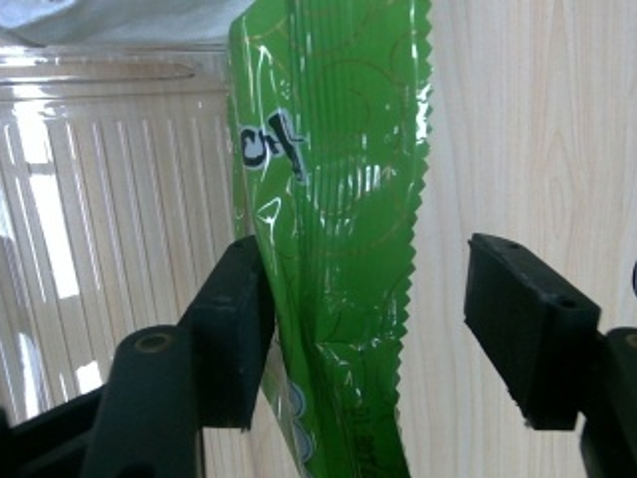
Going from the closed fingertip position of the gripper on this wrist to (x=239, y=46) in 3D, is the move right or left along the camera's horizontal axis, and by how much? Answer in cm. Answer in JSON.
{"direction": "left", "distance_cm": 2.3}

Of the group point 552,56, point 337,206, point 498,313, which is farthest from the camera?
point 552,56

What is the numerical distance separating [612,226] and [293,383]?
27.1cm

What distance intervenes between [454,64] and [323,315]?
0.20 meters

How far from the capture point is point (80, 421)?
6.3cm

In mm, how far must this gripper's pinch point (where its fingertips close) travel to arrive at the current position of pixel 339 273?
53

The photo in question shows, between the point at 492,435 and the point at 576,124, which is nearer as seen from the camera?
the point at 576,124

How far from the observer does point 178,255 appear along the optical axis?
0.681 feet

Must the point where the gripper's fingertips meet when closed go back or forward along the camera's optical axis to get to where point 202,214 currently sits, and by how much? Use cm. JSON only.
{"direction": "forward", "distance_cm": 9.4}

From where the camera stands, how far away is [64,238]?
19.6cm

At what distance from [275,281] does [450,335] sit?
209mm

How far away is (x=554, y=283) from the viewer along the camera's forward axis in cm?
7.8

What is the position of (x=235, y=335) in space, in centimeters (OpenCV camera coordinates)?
(-1.3, 1.5, 6.9)

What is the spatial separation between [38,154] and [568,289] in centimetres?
20.3

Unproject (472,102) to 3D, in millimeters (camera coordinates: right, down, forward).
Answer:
(82, -72, 226)

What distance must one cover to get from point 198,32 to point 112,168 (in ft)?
0.32

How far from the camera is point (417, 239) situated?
233 mm

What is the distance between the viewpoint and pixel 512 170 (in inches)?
9.37

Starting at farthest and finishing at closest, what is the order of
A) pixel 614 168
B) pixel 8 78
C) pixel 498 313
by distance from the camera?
pixel 614 168, pixel 8 78, pixel 498 313

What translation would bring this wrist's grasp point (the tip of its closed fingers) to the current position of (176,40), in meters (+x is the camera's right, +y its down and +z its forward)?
(-0.053, -0.063, 0.011)

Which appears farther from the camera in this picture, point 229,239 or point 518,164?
point 518,164

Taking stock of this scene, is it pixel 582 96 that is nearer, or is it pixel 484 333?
pixel 484 333

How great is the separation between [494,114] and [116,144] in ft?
0.62

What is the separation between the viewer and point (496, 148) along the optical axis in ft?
0.77

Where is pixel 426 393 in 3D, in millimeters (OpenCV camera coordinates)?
(64, 91, 252)

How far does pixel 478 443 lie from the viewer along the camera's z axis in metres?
0.27

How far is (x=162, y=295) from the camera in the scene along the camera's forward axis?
0.686 ft
